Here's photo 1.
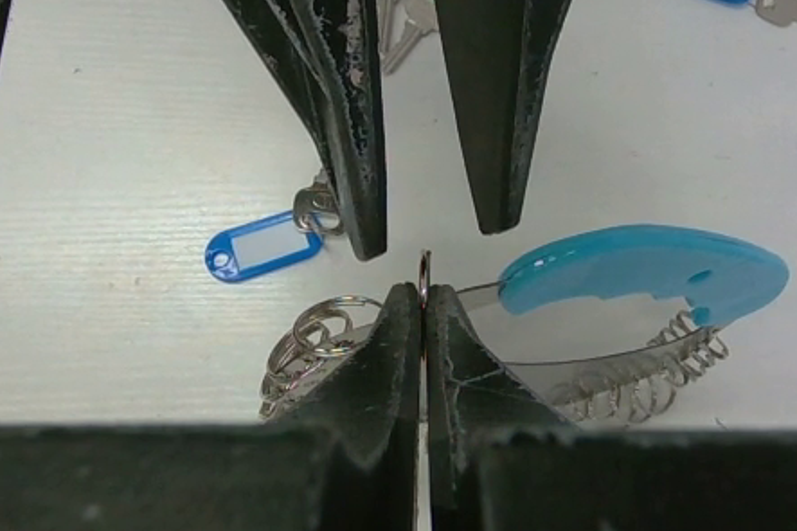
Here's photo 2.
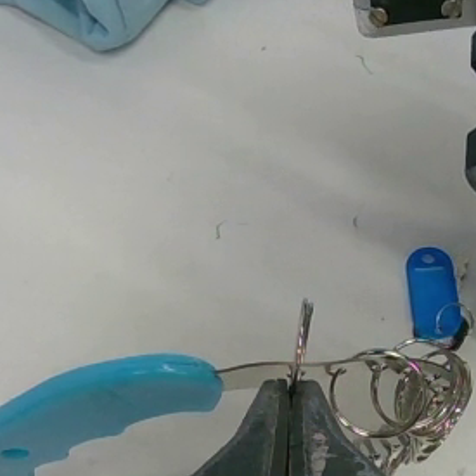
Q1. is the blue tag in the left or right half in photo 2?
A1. Right

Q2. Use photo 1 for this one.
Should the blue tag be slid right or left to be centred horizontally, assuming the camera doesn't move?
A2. Right

